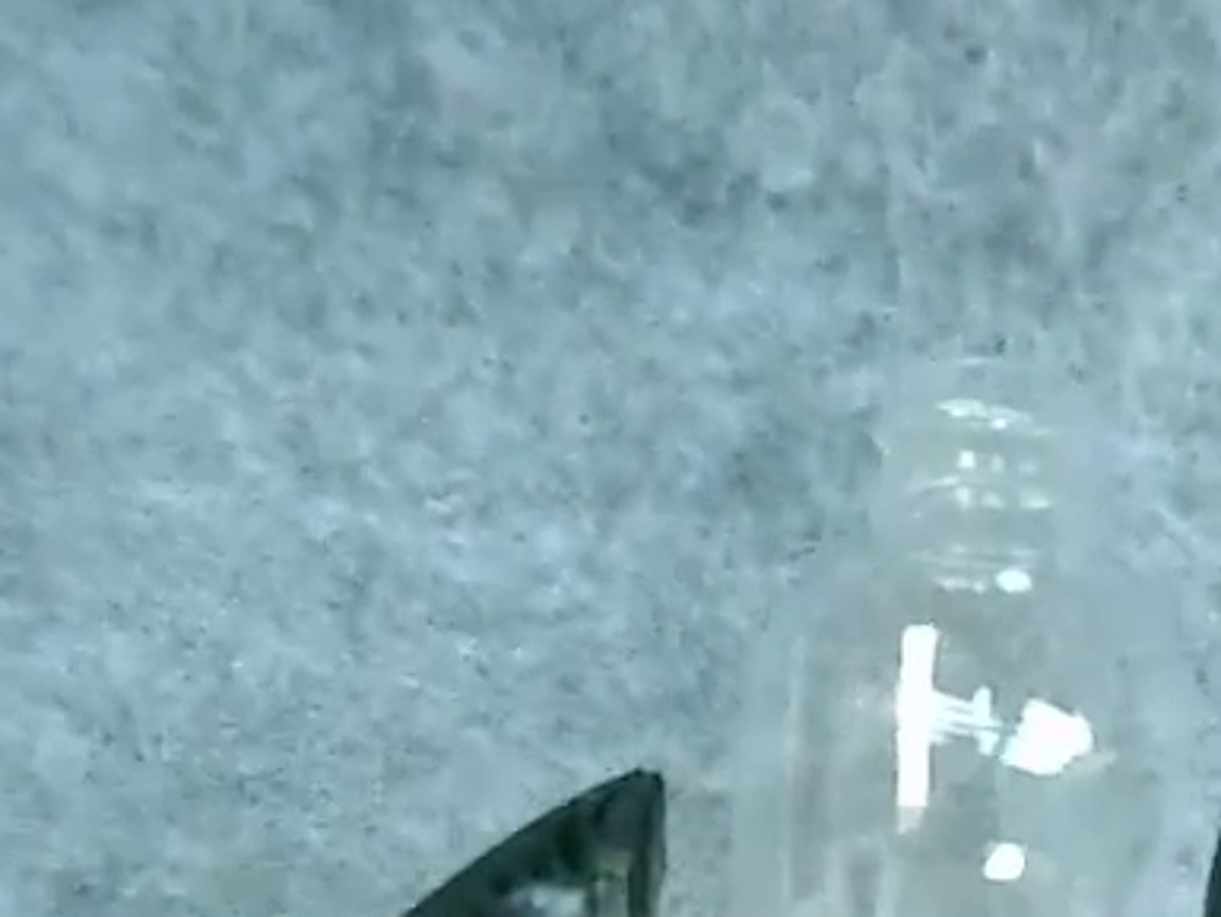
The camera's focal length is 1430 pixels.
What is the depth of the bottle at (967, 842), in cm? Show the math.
Physical size ~ 4.7 cm
Opposite edges: (733, 830), (1164, 853)
Apparent size = sqrt((1164 - 733)**2 + (853 - 830)**2) = 432 px
Distance = focal length * physical size / apparent size = 1430 * 4.7 / 432 = 15.6 cm
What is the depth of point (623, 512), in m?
0.146
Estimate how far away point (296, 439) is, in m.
0.144
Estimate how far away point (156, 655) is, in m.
0.155
